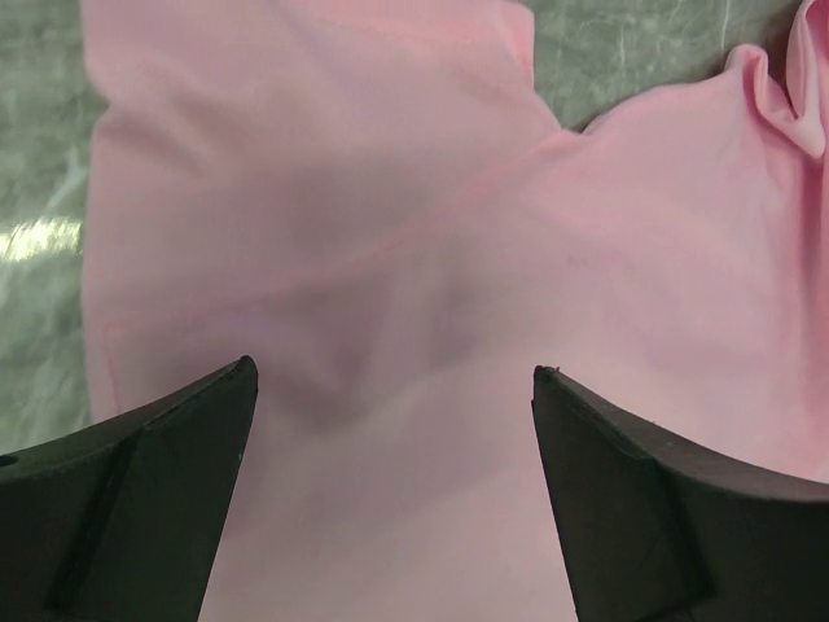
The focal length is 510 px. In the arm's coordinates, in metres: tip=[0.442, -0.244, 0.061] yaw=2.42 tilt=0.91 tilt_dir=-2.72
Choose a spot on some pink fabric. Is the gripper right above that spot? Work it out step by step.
Pink fabric: pixel (341, 195)
Going straight down, the gripper lands at: (341, 353)
Offset right in the image: about -0.001 m
Offset up in the image: about 0.057 m
Image right, in the arm's axes = (cos(yaw), sin(yaw)) = (cos(2.42), sin(2.42)) = (-0.751, 0.661)
Image up, in the arm's axes = (-sin(yaw), cos(yaw)) = (-0.661, -0.751)
Move = offset right * image right + offset up * image up = -0.001 * (-0.751, 0.661) + 0.057 * (-0.661, -0.751) = (-0.037, -0.043) m
Goal = tip + move = (0.442, -0.244) + (-0.037, -0.043) = (0.405, -0.287) m
Length of the move = sqrt((-0.037)^2 + (-0.043)^2) = 0.057 m
Lined up (within 0.02 m)? 0.057 >= 0.02, so no
